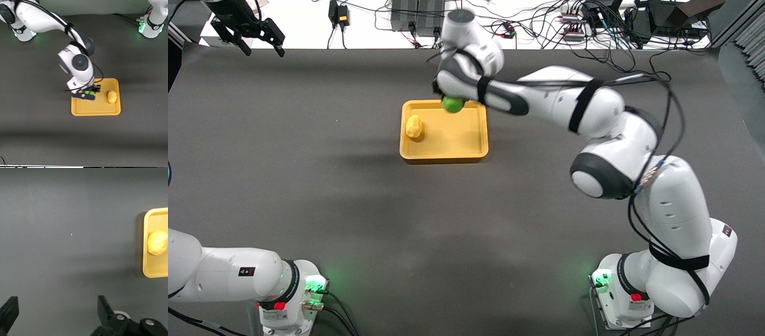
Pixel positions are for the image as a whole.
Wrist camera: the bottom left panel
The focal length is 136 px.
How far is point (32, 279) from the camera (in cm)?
56.1
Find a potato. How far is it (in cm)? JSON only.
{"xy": [157, 242], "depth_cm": 48.5}
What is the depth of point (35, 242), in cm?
53.2
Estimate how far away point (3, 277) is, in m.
0.559
